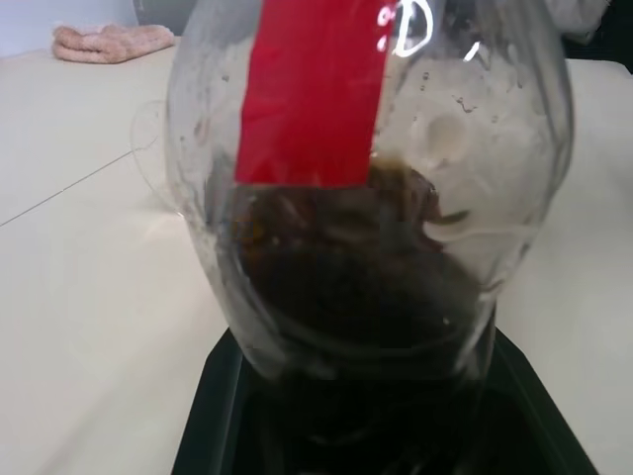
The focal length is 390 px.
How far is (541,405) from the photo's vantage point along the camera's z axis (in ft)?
0.203

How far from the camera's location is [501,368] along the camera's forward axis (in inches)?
2.66

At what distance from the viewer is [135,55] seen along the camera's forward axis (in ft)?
1.933

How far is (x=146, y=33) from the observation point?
61.5cm

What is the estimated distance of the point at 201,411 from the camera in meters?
0.060

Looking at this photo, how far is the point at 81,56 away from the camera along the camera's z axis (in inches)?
22.26

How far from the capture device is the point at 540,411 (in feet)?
0.199

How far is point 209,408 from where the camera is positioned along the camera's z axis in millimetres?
60

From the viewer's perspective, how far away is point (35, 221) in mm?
246

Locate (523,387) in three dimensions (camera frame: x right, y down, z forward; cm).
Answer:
(3.4, 2.5, 6.4)

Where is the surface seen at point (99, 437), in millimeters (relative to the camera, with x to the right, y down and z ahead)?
(-76, 69, 134)

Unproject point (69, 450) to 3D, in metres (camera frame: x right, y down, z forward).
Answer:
(-0.085, 0.072, 0.131)
